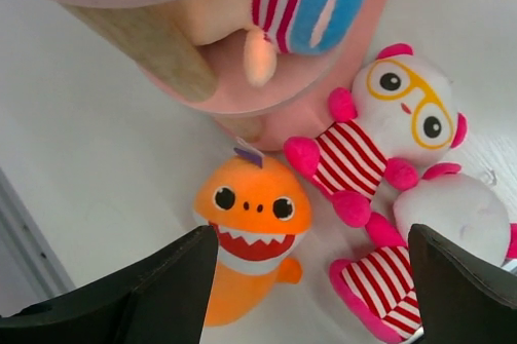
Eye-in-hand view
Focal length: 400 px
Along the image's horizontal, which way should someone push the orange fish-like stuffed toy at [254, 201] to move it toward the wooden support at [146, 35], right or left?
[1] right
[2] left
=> 2
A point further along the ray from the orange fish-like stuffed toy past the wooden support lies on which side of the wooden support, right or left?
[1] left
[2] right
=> 1
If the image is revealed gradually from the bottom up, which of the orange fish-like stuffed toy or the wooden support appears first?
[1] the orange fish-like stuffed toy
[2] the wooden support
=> 1
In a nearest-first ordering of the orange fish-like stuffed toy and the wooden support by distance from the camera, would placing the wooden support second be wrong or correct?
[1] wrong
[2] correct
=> 1
